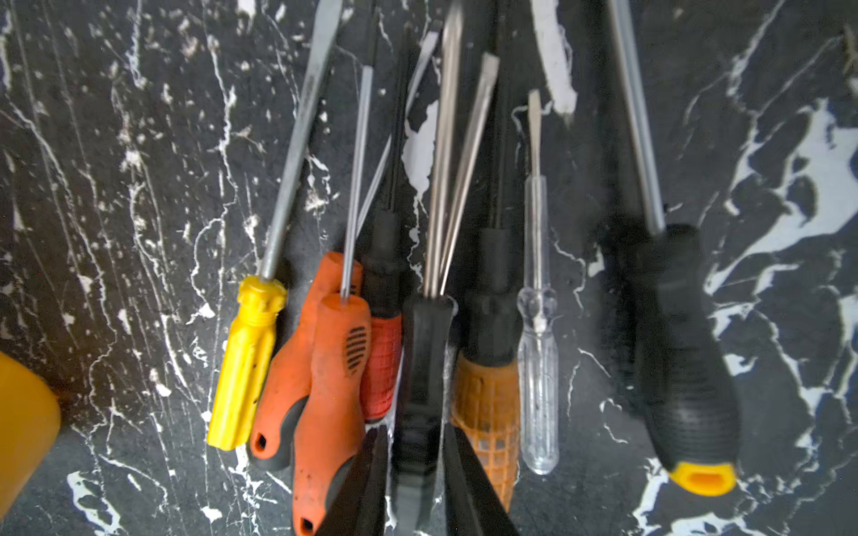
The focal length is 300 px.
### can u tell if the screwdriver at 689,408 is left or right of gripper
Right.

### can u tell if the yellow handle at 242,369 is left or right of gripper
Left.

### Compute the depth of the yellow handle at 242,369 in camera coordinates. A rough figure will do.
111 mm.

